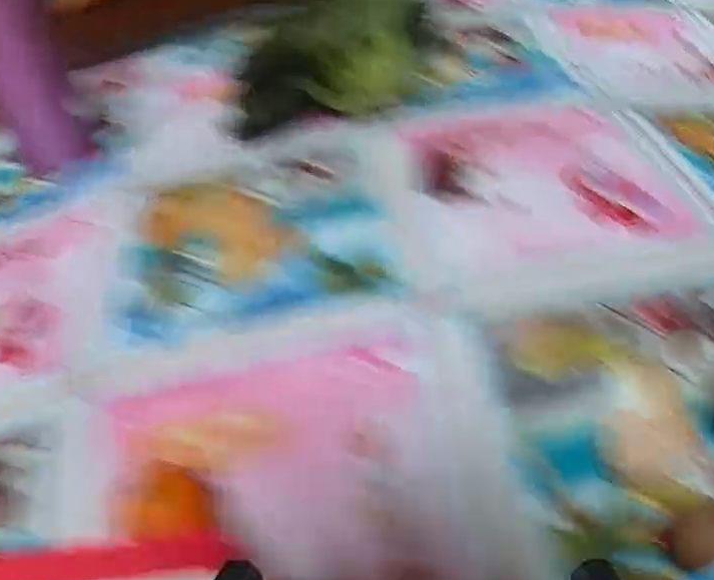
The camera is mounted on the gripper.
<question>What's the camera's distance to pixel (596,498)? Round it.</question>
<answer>17 cm</answer>
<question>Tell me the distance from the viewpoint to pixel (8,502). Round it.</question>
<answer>20 cm</answer>
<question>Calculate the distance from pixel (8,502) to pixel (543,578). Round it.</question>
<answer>19 cm</answer>
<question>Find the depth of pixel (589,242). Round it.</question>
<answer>25 cm</answer>
